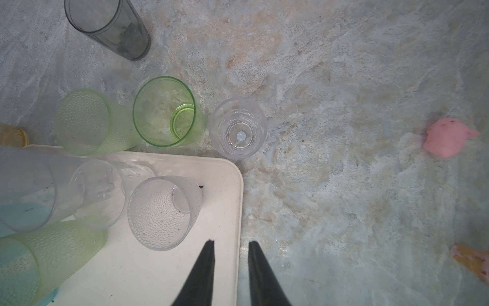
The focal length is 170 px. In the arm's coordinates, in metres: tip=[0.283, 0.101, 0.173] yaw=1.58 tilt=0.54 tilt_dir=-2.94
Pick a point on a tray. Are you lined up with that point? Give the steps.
Tray: pixel (130, 274)
Spot straight below the gripper: (241, 197)
Offset right in the image ≈ -0.176 m
Offset up in the image ≈ -0.118 m
Image right, in the arm's axes = (cos(yaw), sin(yaw)) = (cos(1.58), sin(1.58)) = (-0.009, 1.000)
Image up, in the arm's axes = (-sin(yaw), cos(yaw)) = (-1.000, -0.009)
Move = offset right × image right + offset up × image up = -0.176 × (-0.009, 1.000) + (-0.118) × (-1.000, -0.009) = (0.120, -0.175) m
Goal = tip + move = (0.283, 0.101) + (0.120, -0.175) = (0.403, -0.074) m
Distance to move = √(0.120² + (-0.175)²) = 0.212 m
Lined up (within 0.02 m)? 0.212 ≥ 0.02, so no
